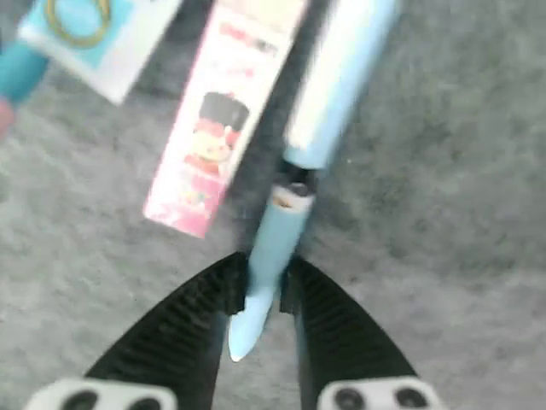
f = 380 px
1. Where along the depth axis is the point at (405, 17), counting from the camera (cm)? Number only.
8.4
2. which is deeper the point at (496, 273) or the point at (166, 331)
point at (496, 273)
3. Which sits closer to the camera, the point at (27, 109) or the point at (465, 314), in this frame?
point at (27, 109)
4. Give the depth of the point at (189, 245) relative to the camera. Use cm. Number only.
11.8
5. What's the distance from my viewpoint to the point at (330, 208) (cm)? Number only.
10.9
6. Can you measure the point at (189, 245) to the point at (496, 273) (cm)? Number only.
9.4
